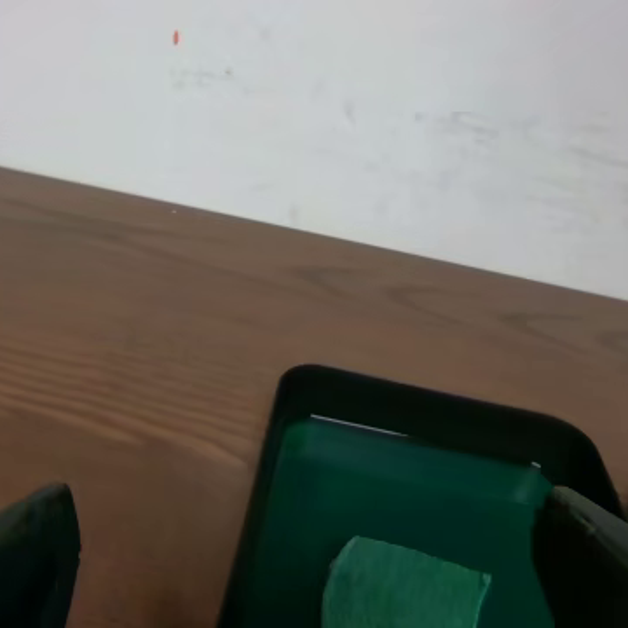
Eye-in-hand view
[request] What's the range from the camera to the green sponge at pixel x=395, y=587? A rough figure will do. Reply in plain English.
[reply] The photo places the green sponge at pixel x=395, y=587 at a depth of 9 inches.
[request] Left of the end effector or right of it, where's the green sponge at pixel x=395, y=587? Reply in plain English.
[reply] To bring the tool in line with the green sponge at pixel x=395, y=587, nudge it right.
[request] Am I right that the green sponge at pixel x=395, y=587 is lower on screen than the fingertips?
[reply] Yes.
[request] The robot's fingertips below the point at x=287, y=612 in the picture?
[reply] No.
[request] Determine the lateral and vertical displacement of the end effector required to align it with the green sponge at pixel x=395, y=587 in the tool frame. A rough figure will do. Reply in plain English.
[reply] The sideways and vertical offset from the gripper's axis to the green sponge at pixel x=395, y=587 is 1 inch right and 5 inches down.
